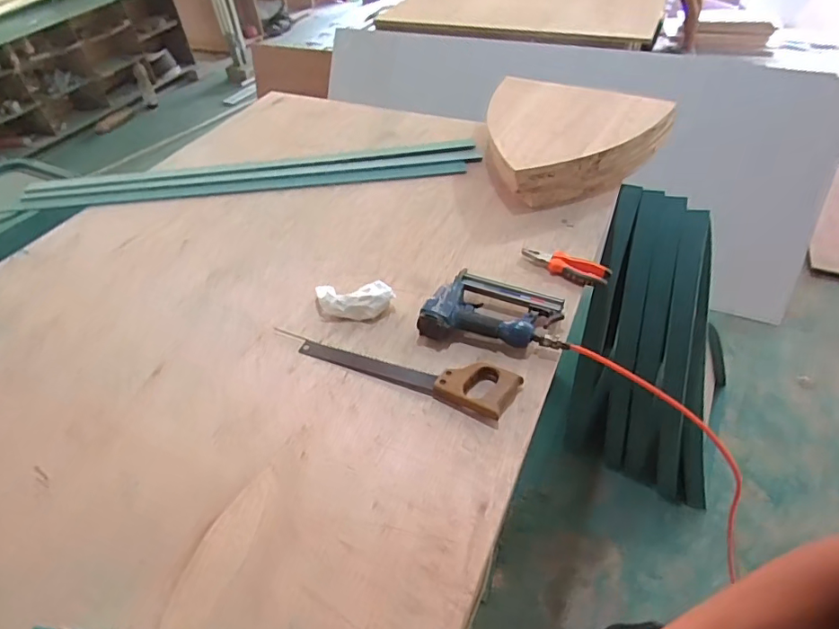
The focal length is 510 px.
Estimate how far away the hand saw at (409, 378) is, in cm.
86.5
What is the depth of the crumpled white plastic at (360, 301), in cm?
97.0
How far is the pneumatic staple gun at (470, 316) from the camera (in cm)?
91.9
